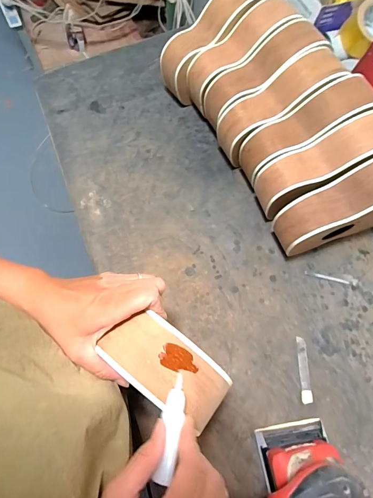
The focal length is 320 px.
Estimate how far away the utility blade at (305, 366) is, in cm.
53.1
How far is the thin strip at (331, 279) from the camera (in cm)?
57.9
